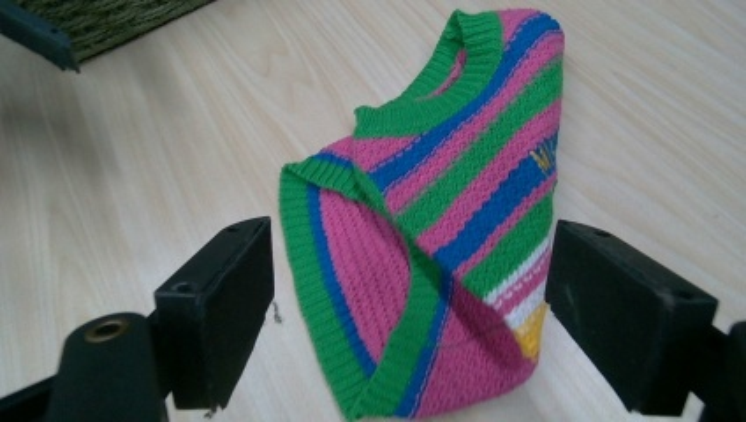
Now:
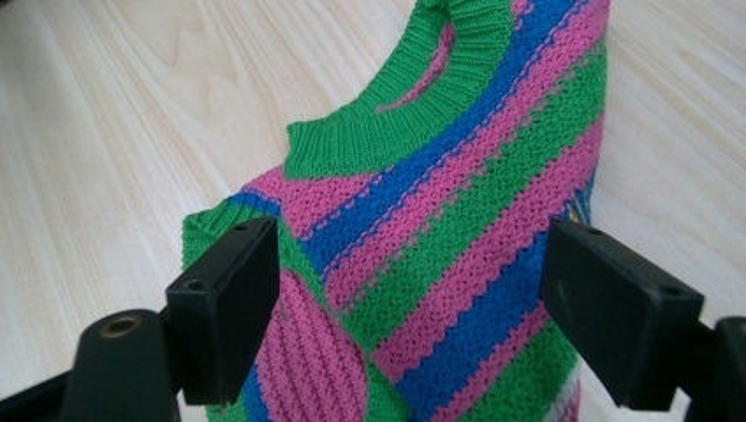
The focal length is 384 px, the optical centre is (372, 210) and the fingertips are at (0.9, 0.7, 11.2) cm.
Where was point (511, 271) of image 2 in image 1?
[505, 184]
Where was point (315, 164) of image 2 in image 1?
[376, 129]
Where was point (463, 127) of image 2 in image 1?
[473, 106]
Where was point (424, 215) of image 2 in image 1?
[449, 159]
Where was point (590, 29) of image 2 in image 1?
[550, 49]
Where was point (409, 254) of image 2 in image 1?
[439, 182]
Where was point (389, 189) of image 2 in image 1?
[425, 144]
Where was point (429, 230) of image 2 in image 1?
[452, 167]
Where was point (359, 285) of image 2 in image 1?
[408, 199]
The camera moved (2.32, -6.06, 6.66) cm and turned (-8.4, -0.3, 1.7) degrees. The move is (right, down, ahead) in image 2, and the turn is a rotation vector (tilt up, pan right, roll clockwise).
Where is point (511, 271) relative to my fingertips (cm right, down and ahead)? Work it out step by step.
Match in image 1: (505, 184)
Lens distortion: small
With the camera's turn undone = (505, 184) rotated by (8.4, 0.3, -1.7) degrees = (508, 122)
Parallax in y = 122 - 271 = -149 px
Pixels from centre = 122 - 210 = -88 px
Depth = (focal length * move down - pixels from centre * move ahead) / parallax = (384 * (-6.06) - (-88) * 6.66) / (-149) = (-2327.04 - (-586.08)) / (-149) = -1740.96 / (-149) = 11.7 cm
Right of the camera = (x - centre x) * depth / focal length = (511 - 372) * 11.7 / 384 = 4.2 cm
Down from the camera = (y - centre y) * depth / focal length = (271 - 210) * 11.7 / 384 = 1.9 cm
Offset = (right, down, depth) - fingertips = (4.2, 1.9, 11.7) - (0.9, 0.7, 11.2) = (3.3, 1.2, 0.5) cm
Between the fingers? maybe
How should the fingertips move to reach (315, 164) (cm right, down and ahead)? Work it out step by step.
Match in image 1: (376, 129)
Lens distortion: small
With the camera's turn undone = (376, 129) rotated by (8.4, 0.3, -1.7) degrees = (375, 68)
Parallax in y = 68 - 164 = -96 px
Pixels from centre = 68 - 210 = -142 px
Depth = (focal length * move down - pixels from centre * move ahead) / parallax = (384 * (-6.06) - (-142) * 6.66) / (-96) = (-2327.04 - (-945.72)) / (-96) = -1381.32 / (-96) = 14.4 cm
Right of the camera = (x - centre x) * depth / focal length = (315 - 372) * 14.4 / 384 = -2.1 cm
Down from the camera = (y - centre y) * depth / focal length = (164 - 210) * 14.4 / 384 = -1.7 cm
Offset = (right, down, depth) - fingertips = (-2.1, -1.7, 14.4) - (0.9, 0.7, 11.2) = (-3.0, -2.4, 3.2) cm
Between the fingers? no
